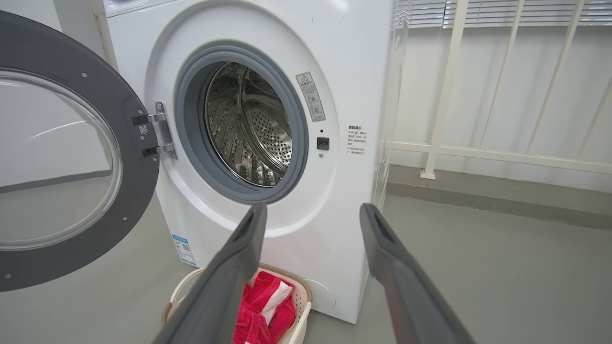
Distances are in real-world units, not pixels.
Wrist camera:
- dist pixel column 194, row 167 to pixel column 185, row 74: 22 centimeters.
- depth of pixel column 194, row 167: 60 centimeters.
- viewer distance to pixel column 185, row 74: 50 centimeters.
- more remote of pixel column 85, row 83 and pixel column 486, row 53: Pixel column 486, row 53.
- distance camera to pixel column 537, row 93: 104 centimeters.
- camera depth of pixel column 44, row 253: 43 centimeters.
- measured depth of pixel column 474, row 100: 117 centimeters.
